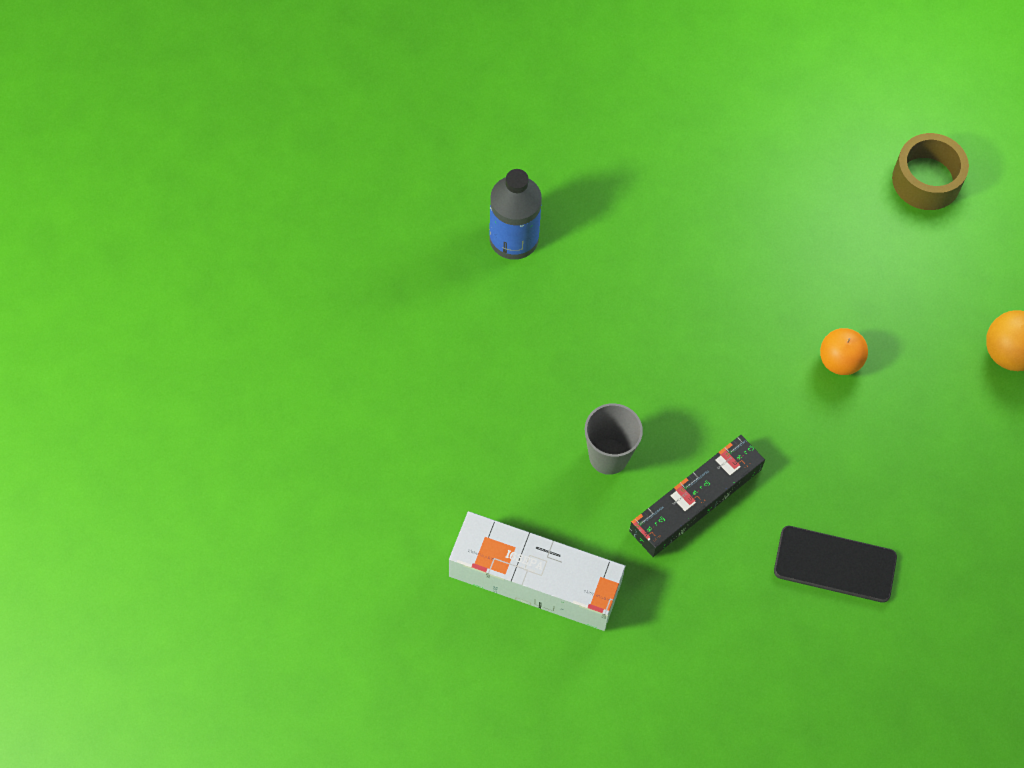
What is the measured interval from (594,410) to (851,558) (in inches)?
15.10

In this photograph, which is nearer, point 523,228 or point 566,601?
point 566,601

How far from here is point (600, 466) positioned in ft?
8.24

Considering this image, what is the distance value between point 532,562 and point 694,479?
9.77 inches

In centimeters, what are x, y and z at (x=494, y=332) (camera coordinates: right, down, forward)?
(-2.4, -7.0, 262.4)

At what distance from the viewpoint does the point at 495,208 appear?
257.7 cm

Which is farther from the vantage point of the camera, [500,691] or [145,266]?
[145,266]

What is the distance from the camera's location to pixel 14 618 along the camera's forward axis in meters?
2.44

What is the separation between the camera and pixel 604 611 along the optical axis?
2.39 m

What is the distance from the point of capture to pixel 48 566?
2.47 metres

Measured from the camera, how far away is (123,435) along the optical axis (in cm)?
254.6

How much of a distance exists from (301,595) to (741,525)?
0.58m

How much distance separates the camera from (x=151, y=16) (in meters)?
2.83

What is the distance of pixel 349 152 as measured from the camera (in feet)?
8.99

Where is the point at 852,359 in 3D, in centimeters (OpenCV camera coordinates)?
(45.3, -3.3, 256.3)

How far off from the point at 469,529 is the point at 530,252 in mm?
445
